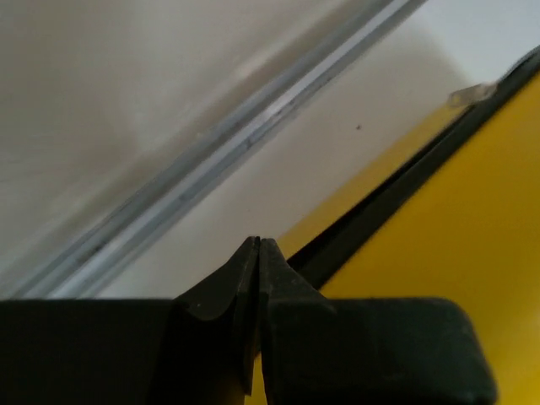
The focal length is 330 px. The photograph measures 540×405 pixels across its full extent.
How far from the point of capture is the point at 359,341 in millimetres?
31

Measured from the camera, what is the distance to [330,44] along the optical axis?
29.6cm

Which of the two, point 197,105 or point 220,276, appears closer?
point 220,276

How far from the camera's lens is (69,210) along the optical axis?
28.5 cm

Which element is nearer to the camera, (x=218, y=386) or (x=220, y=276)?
(x=218, y=386)

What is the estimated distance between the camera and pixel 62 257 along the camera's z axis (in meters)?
0.290

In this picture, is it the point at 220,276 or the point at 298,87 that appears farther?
the point at 298,87

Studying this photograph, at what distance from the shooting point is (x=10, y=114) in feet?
0.882

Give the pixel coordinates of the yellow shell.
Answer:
[460, 237]

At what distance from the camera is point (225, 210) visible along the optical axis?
0.986 ft

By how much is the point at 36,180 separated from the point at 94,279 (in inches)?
3.91

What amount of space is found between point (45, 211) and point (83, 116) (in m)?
0.088

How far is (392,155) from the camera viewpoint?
1.022ft

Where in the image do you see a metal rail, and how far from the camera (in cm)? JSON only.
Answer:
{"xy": [237, 143], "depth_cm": 29.8}

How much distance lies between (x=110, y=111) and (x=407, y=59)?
0.271 metres

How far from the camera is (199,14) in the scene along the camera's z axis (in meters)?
0.280

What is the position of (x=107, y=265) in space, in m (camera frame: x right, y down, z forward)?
(-0.150, 0.053, 0.298)

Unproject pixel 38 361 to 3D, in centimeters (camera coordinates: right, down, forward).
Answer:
(-2.2, 1.4, 3.1)

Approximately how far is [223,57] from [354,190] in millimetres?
168
